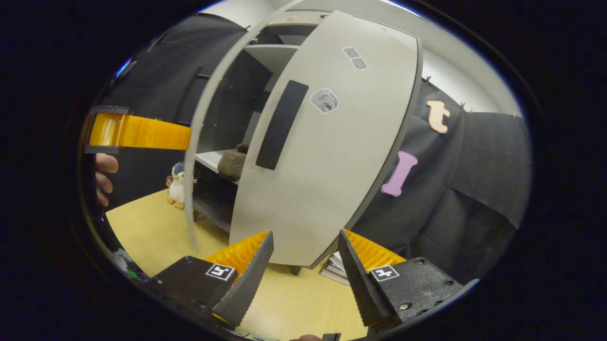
Estimate how far from the lens the spot at pixel x=274, y=152 is.
(1) 142 mm
(2) 235 mm
=> (2)
the depth at the spot at pixel x=284, y=155?
(1) 78 mm
(2) 141 mm
(3) 254 mm
=> (3)
In terms of distance from the camera, does the spot at pixel x=381, y=90 exceed the spot at pixel x=379, y=214?
(1) Yes
(2) No
=> (2)
Does the spot at pixel x=245, y=206 fall at a range of less than 600 mm from the camera?
(1) No
(2) Yes
=> (2)
Compare the spot at pixel x=195, y=220 with the spot at pixel x=394, y=200: which one is closer to the camera?
(1) the spot at pixel x=195, y=220
(2) the spot at pixel x=394, y=200
=> (1)
